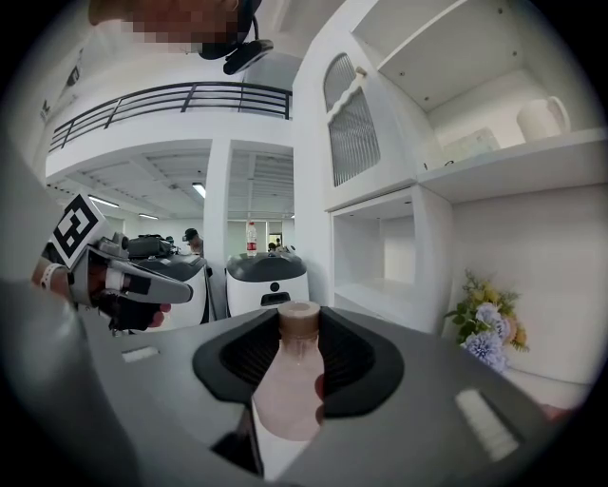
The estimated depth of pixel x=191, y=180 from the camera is 2.3m.
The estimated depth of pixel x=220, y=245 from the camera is 1.3m.
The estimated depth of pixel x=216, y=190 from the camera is 1.3m.
